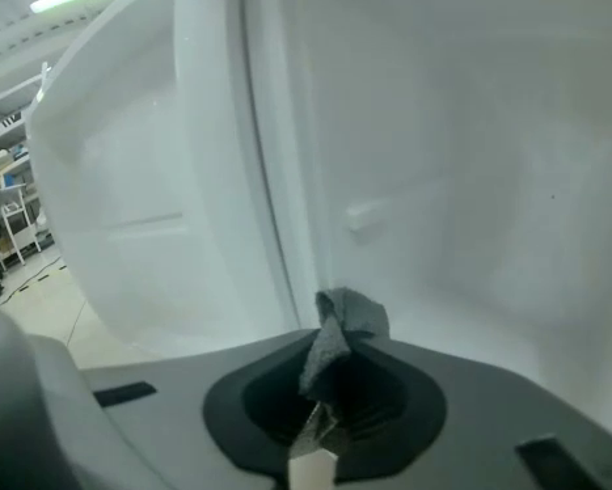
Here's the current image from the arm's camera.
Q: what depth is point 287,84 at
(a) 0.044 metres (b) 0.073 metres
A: b
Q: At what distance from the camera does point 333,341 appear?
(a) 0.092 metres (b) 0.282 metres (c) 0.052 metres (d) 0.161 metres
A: a
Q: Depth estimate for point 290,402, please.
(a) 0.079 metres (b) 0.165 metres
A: a
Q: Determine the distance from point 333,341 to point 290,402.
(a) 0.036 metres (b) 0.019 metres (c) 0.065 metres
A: a
